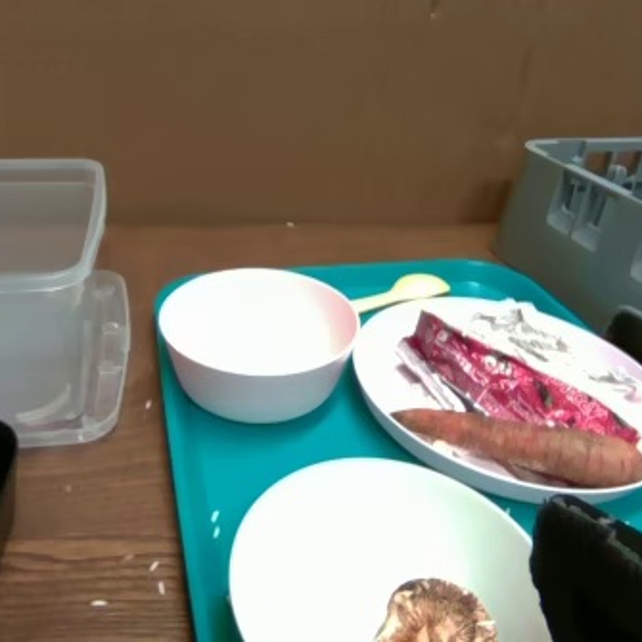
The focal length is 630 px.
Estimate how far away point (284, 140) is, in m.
0.586
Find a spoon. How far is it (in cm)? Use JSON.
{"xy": [418, 286], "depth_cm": 48.4}
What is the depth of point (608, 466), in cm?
29.8
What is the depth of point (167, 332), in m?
0.357
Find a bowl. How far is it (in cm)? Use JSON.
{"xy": [261, 324], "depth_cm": 40.8}
